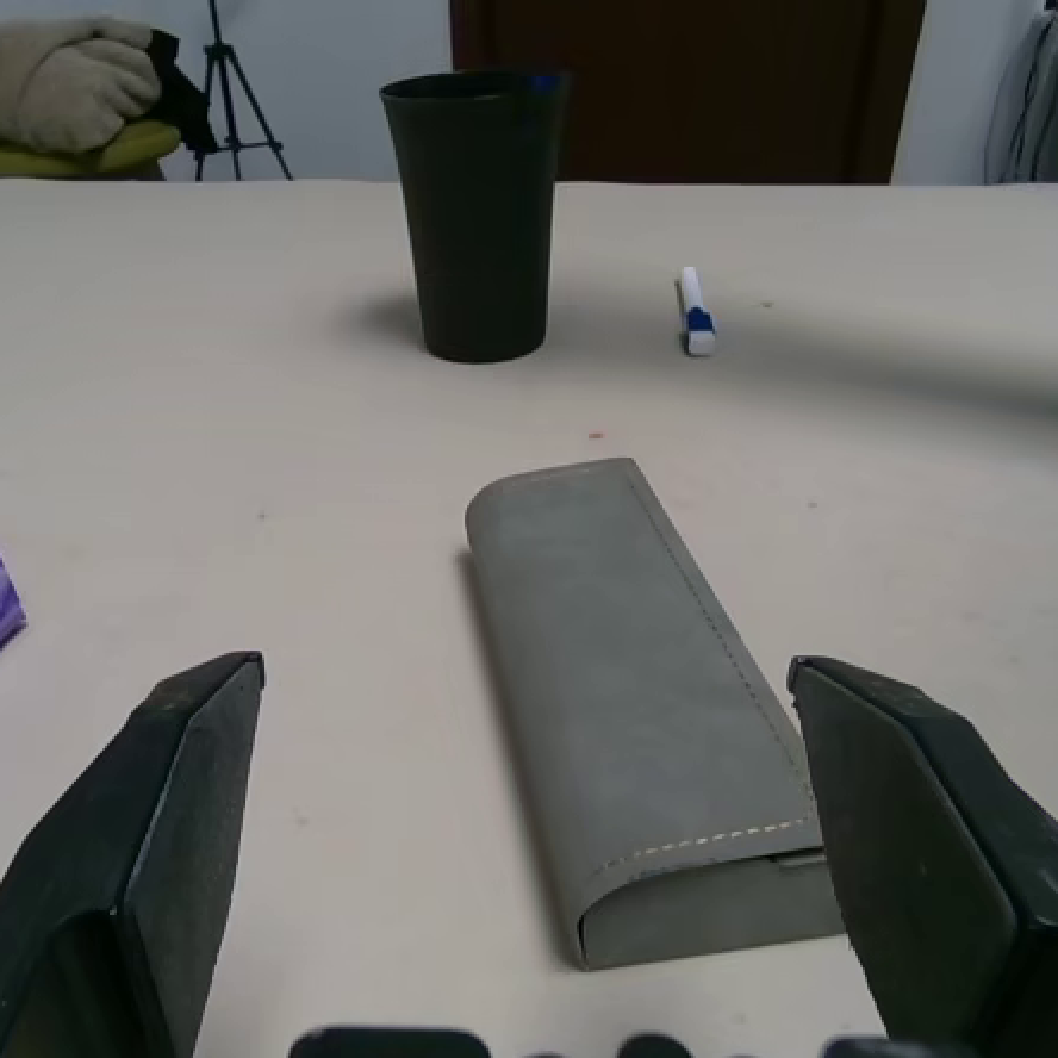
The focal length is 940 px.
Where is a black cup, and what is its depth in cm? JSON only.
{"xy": [475, 132], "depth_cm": 37.1}
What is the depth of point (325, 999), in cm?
18.4
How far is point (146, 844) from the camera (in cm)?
8.0
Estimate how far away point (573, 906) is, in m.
0.180
